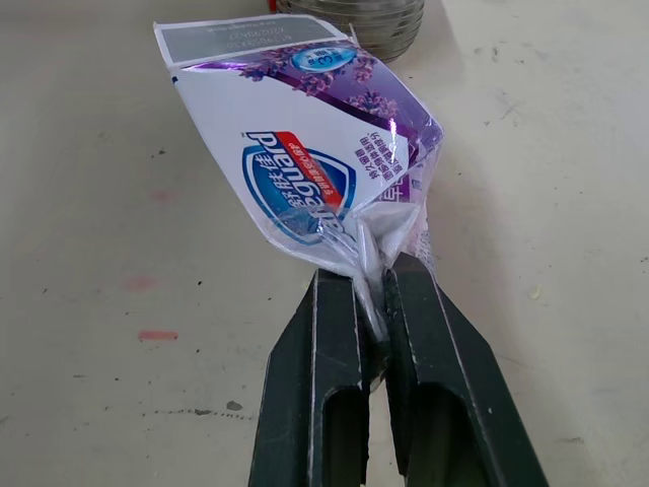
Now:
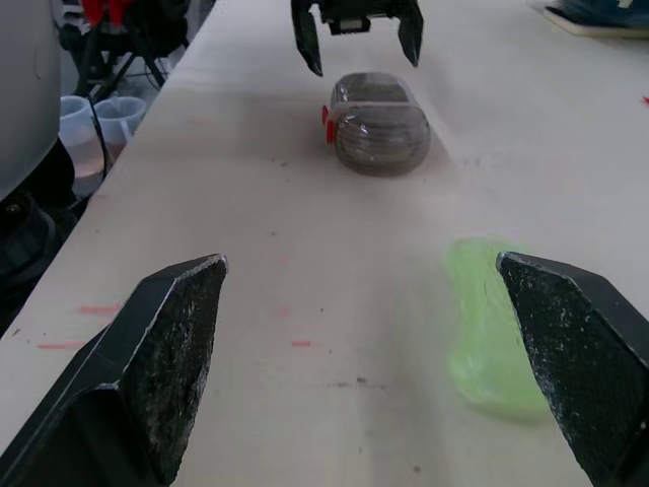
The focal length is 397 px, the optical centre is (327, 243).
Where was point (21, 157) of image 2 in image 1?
out of view
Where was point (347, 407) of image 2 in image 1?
[200, 453]
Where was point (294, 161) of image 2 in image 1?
hidden
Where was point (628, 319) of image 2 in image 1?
on the gripper
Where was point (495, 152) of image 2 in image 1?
[524, 38]
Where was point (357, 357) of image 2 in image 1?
[237, 366]
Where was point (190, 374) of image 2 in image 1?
on the gripper
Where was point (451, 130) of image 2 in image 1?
[466, 0]
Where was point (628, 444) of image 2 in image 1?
on the gripper
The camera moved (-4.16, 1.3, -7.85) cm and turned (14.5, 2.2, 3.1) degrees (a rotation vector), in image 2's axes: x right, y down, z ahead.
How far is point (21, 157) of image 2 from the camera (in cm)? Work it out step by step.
Same point in image 1: out of view, so can't triangulate
Estimated depth ≈ 22.9 cm
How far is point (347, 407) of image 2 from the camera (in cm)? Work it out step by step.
Same point in image 1: (200, 453)
Lens distortion: small
With the camera's turn undone = (200, 453) rotated by (-14.5, -2.2, -3.1) degrees = (173, 619)
Parallax in y = 619 - 407 = 212 px
Pixels from centre = 619 - 243 = 376 px
Depth = (focal length · move down - pixels from centre · move ahead) / parallax = (397 · 1.3 - 376 · (-7.85)) / 212 = (516.1 - (-2951.6)) / 212 = 3467.7 / 212 = 16.4 cm
